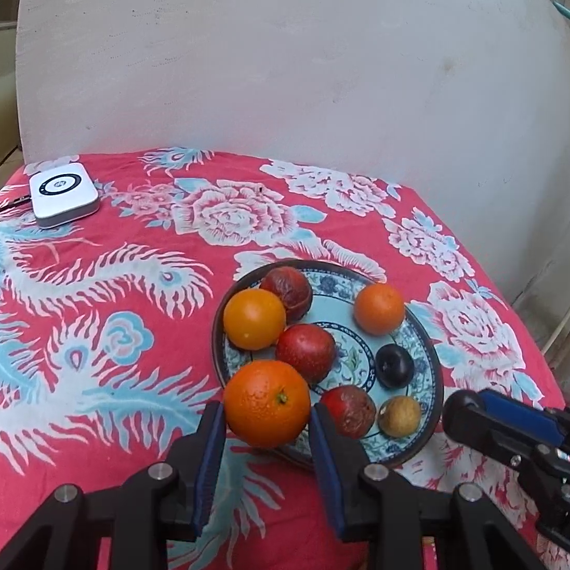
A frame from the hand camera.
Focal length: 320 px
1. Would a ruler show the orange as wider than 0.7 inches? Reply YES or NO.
YES
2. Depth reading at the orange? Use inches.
4.3
